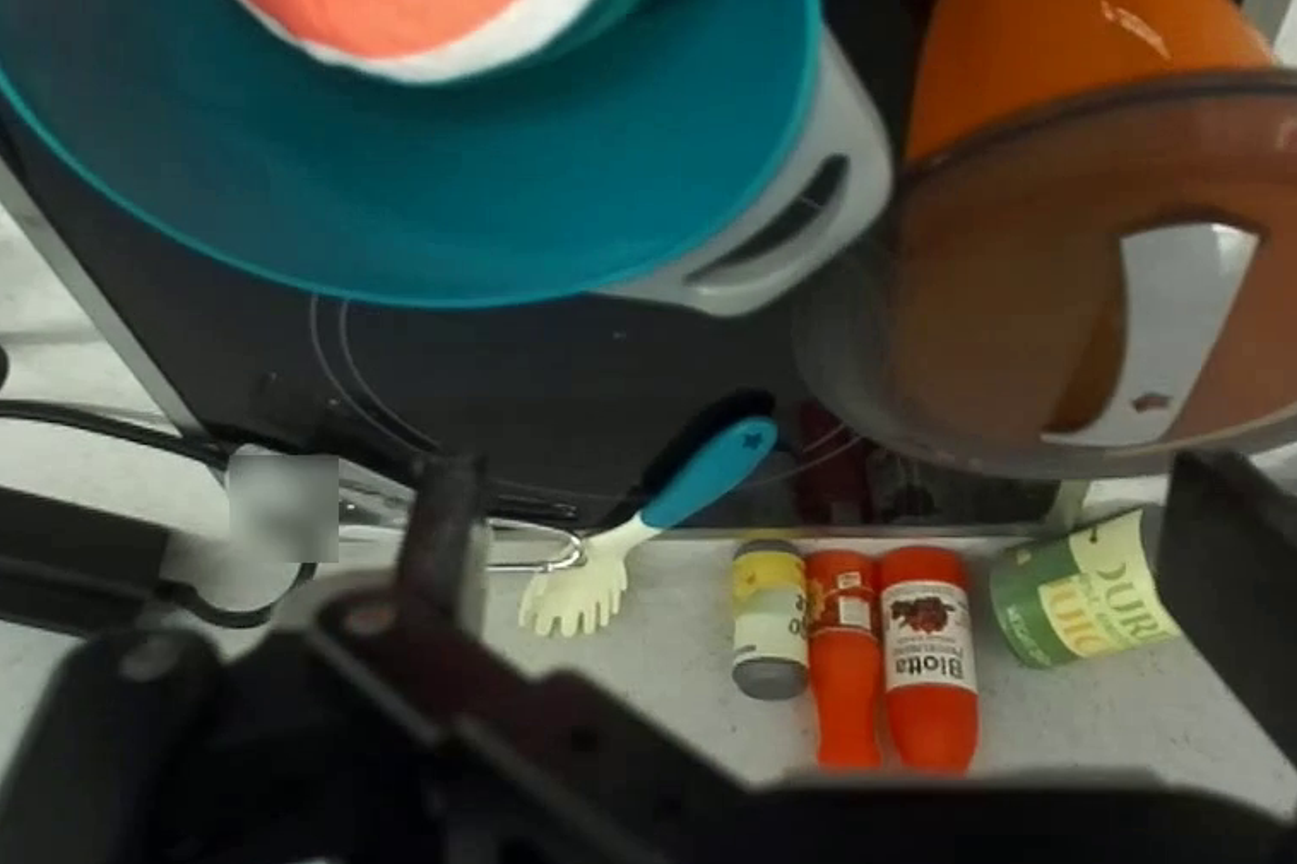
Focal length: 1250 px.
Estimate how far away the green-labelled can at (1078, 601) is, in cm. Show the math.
Real size ≈ 4.2 cm
Edge pixels: (1059, 534), (1095, 658)
Size in the image = √((1095 − 1059)² + (658 − 534)²) = 129 px
Distance from the camera = focal length × real size / size in the image = 1250 × 4.2 / 129 = 40.7 cm
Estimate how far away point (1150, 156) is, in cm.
17.8
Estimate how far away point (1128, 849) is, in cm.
8.8
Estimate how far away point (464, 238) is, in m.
0.215
